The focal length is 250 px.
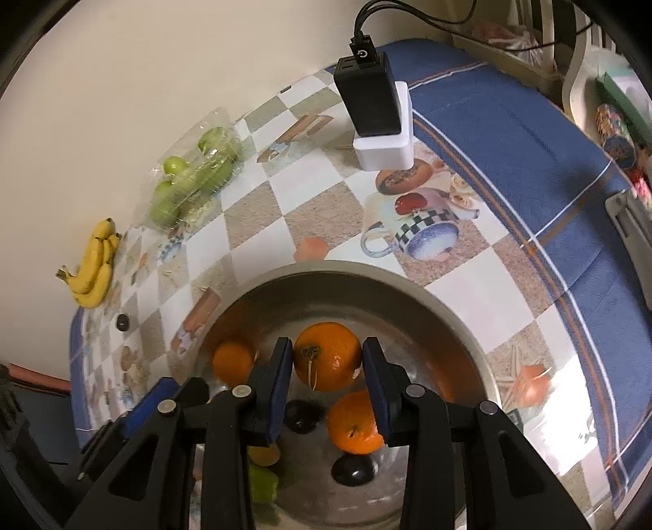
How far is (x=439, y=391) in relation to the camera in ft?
0.447

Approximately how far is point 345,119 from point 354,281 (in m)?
0.206

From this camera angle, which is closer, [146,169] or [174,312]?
[174,312]

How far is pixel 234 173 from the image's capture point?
28.1cm

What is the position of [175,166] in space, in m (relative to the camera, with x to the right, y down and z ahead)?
(-0.232, -0.177, 0.309)

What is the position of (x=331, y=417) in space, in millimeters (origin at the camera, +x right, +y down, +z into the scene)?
(4, 81, 133)

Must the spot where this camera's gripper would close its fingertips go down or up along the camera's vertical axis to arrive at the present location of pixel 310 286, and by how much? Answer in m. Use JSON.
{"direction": "up", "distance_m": 0.032}

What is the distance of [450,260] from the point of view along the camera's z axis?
0.529 feet

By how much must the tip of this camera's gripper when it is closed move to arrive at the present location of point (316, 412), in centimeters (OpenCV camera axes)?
(-0.7, 5.5, 2.8)

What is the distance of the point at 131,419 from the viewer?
105mm

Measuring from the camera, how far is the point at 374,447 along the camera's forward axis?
0.395 feet

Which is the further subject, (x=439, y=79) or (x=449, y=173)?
(x=439, y=79)

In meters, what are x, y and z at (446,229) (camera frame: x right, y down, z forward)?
(0.091, -0.038, 0.168)

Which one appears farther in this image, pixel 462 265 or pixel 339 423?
pixel 462 265

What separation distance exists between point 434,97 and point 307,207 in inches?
7.94

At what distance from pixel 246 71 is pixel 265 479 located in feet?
1.656

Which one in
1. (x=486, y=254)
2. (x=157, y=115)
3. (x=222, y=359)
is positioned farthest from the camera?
(x=157, y=115)

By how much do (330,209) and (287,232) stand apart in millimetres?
45

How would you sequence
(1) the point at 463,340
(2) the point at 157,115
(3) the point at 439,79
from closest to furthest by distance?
1. (1) the point at 463,340
2. (3) the point at 439,79
3. (2) the point at 157,115

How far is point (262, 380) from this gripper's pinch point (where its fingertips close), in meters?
0.051

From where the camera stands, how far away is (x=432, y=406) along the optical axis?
0.215 ft

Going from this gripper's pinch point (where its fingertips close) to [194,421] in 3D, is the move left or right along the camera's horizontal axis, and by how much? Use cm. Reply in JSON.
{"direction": "left", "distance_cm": 4.4}

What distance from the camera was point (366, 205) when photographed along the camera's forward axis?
201mm

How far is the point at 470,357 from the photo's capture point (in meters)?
0.112

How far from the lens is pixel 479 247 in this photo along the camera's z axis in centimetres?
15.4

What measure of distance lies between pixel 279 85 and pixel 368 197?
0.971 feet

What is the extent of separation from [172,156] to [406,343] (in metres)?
0.408
